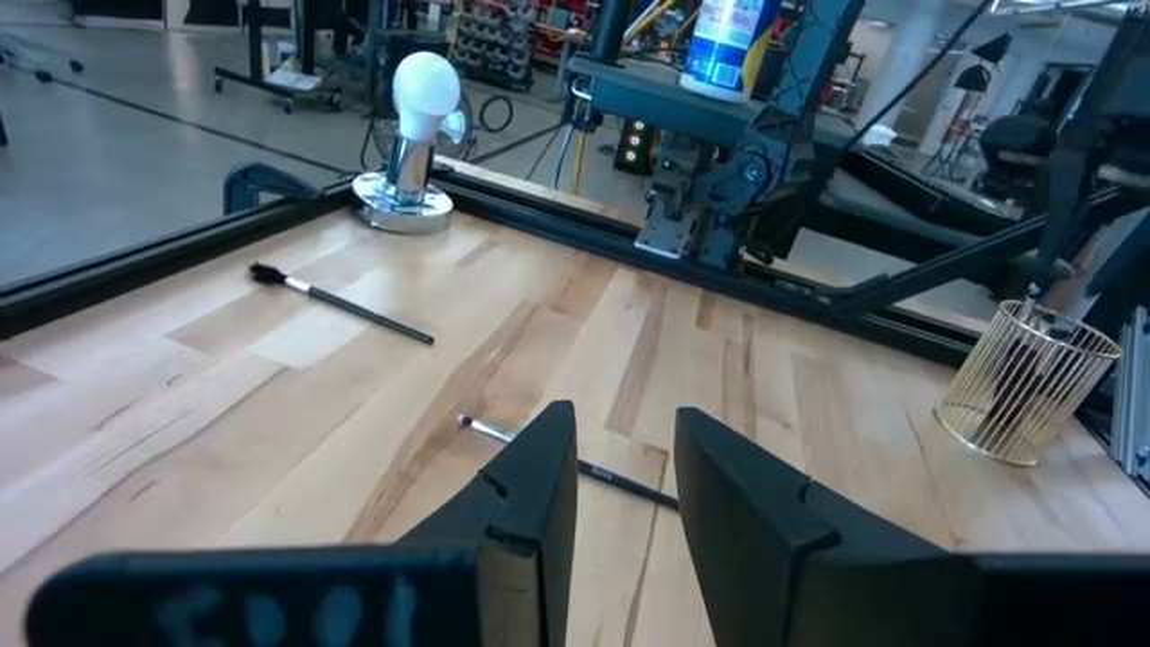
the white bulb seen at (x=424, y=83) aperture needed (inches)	2.2
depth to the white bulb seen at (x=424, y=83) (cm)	50.6
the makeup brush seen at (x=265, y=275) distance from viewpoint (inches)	16.5
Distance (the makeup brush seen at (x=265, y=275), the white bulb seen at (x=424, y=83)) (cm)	21.7
